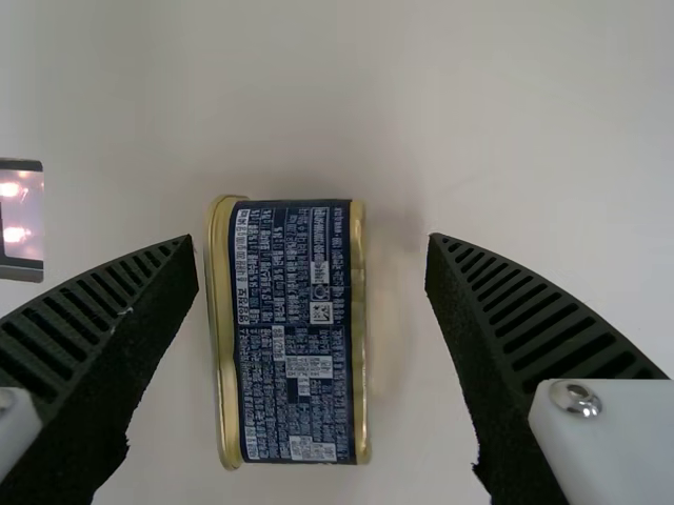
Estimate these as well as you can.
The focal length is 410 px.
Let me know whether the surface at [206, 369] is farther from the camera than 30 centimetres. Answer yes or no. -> No
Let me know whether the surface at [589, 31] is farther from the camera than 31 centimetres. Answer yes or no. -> No
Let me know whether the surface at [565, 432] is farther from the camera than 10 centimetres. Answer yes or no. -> No
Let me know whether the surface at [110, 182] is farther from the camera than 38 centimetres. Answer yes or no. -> No
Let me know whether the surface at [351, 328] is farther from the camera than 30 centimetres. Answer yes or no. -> No
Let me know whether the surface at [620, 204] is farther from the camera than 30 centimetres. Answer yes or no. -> No
